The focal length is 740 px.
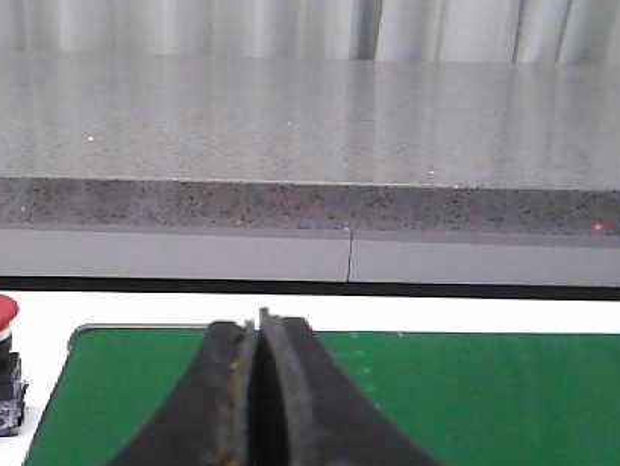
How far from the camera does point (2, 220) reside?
56.4cm

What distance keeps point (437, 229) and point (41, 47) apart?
2.423 ft

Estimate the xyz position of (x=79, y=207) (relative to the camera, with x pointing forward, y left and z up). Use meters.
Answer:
(0.562, 0.177, 0.020)

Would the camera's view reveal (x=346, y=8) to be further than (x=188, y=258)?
Yes

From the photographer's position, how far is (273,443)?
0.343ft

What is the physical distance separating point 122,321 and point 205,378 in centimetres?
46.8

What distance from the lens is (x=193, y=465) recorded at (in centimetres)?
7.6

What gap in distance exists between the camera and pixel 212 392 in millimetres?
95

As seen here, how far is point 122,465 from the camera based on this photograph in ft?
0.247

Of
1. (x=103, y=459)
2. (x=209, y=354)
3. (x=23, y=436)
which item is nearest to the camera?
(x=209, y=354)

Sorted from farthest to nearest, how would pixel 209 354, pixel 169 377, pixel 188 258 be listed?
pixel 188 258
pixel 169 377
pixel 209 354

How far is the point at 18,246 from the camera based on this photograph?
57.7 cm

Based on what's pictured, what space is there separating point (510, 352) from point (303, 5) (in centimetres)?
77.4

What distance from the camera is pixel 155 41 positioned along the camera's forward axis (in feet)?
3.513

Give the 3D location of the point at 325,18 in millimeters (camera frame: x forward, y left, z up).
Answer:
(1073, -22, 311)

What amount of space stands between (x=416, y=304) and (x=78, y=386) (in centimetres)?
31.4

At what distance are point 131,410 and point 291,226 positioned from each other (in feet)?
0.875

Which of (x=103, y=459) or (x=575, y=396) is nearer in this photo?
(x=103, y=459)

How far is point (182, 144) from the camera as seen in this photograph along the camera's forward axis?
648mm

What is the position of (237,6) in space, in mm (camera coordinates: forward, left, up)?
(1057, 105, 327)

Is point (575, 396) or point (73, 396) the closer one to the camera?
point (73, 396)

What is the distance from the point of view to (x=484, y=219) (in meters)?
0.586

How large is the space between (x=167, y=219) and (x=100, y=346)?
200mm
